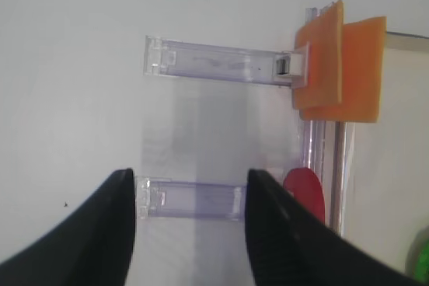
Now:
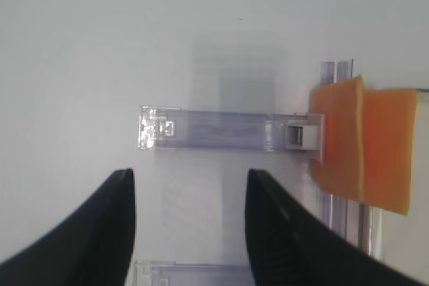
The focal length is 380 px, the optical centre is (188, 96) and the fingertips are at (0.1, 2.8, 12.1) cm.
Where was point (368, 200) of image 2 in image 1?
[344, 116]
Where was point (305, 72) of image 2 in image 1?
[292, 16]
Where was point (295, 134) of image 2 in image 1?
[282, 66]
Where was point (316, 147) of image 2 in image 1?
[301, 73]
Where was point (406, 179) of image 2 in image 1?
[376, 92]
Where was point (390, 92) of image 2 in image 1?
[364, 22]
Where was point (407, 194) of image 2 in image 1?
[377, 106]
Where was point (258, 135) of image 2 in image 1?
[251, 69]
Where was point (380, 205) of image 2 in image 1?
[353, 119]
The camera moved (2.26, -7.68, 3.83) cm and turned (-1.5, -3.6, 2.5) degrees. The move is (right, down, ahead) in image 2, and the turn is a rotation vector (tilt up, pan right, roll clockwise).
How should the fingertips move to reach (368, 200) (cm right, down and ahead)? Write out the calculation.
In image 1: (344, 116)
Lens distortion: small
Without the rotation = (344, 116) rotated by (1.5, 3.6, -2.5) degrees = (373, 99)
Shift in y = 99 − 200 = -101 px
Pixels from centre = 99 − 96 = 3 px
Depth = (focal length × move down − pixels from centre × move ahead) ÷ shift = (380 × (-7.68) − 3 × 3.83) ÷ (-101) = (-2918.4 − 11.49) ÷ (-101) = -2929.89 ÷ (-101) = 29.0 cm
Right of the camera ≈ 13.6 cm
Down from the camera ≈ 7.8 cm
From the fingertips = (right, down, depth) − fingertips = (13.6, 7.8, 29.0) − (0.1, 2.8, 12.1) = (13.5, 5.0, 16.9) cm
Would closing now pinch that exact spot? no
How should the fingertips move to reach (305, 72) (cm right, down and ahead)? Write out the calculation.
In image 1: (292, 16)
Lens distortion: small
Without the rotation = (292, 16) rotated by (1.5, 3.6, -2.5) degrees = (315, -1)
Shift in y = -1 − 72 = -73 px
Pixels from centre = -1 − 96 = -97 px
Depth = (focal length × move down − pixels from centre × move ahead) ÷ shift = (380 × (-7.68) − (-97) × 3.83) ÷ (-73) = (-2918.4 − (-371.51)) ÷ (-73) = -2546.89 ÷ (-73) = 34.9 cm
Right of the camera = (x − centre x) × depth ÷ focal length = (305 − 188) × 34.9 ÷ 380 = 10.7 cm
Down from the camera = (y − centre y) × depth ÷ focal length = (72 − 96) × 34.9 ÷ 380 = -2.2 cm
From the fingertips = (right, down, depth) − fingertips = (10.7, -2.2, 34.9) − (0.1, 2.8, 12.1) = (10.6, -5.0, 22.8) cm
Would closing now pinch that exact spot? no
